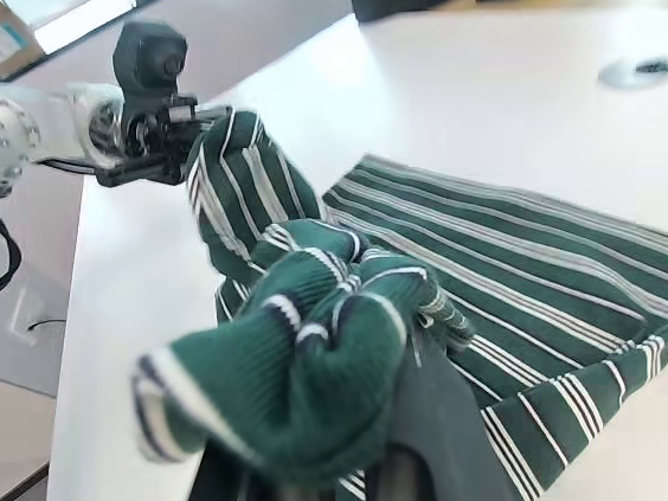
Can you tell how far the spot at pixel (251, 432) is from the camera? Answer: 55 mm
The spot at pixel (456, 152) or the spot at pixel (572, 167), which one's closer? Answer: The spot at pixel (572, 167)
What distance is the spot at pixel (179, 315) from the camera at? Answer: 339 mm
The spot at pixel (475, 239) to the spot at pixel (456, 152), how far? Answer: 123 mm
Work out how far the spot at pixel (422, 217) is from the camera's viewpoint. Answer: 300 mm
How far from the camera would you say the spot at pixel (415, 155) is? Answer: 373 mm
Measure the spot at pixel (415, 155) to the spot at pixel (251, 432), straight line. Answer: 355 mm
